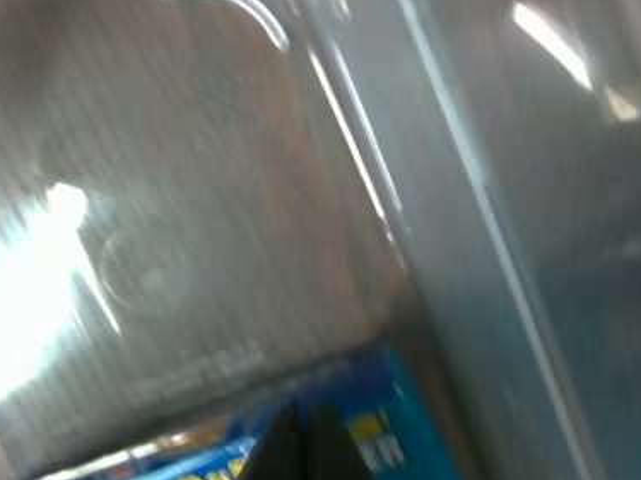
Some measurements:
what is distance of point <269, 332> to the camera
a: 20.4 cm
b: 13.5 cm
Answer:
b
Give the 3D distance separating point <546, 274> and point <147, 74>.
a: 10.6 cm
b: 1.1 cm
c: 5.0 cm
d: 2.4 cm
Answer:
a
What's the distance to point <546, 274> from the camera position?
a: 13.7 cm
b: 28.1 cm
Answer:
a
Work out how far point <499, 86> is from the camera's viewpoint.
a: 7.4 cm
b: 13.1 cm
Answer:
b
